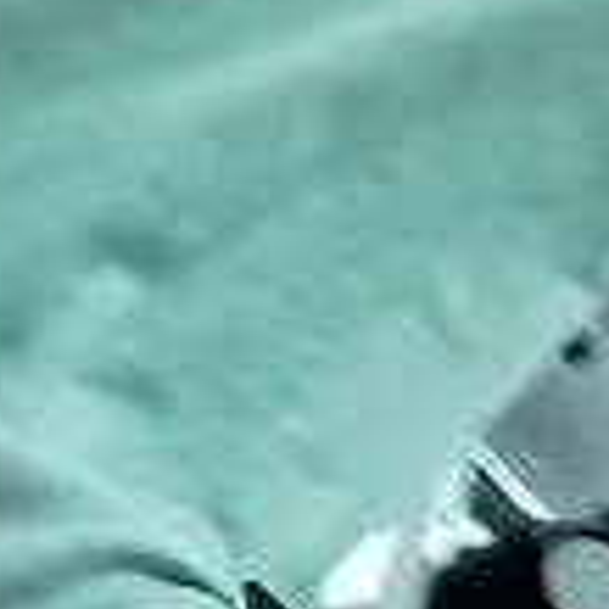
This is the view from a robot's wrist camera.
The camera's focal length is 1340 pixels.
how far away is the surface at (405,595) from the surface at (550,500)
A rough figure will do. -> 0.27 m
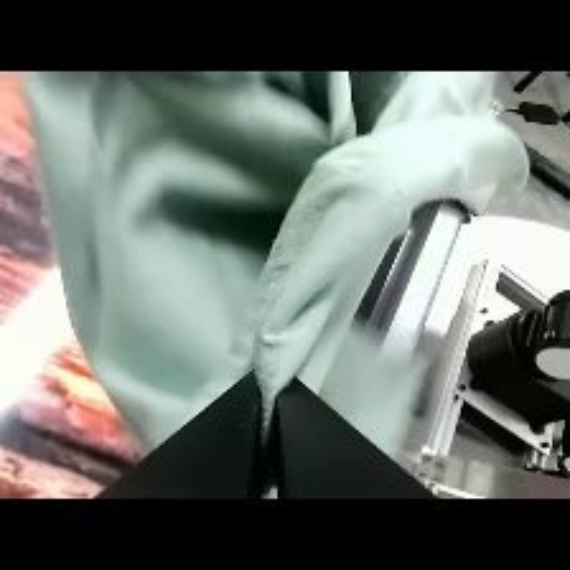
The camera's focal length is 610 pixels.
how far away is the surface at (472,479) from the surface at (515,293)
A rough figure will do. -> 0.36 m
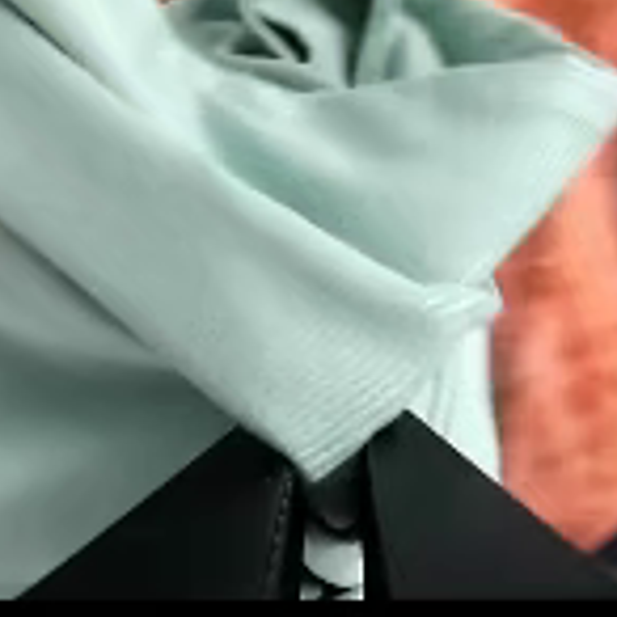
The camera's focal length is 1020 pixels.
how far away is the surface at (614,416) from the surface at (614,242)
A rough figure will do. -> 0.08 m
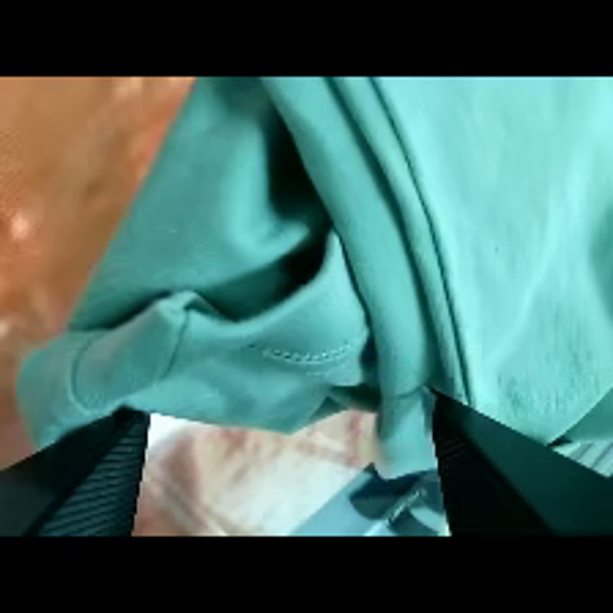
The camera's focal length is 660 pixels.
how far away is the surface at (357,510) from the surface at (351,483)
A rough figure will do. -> 0.03 m
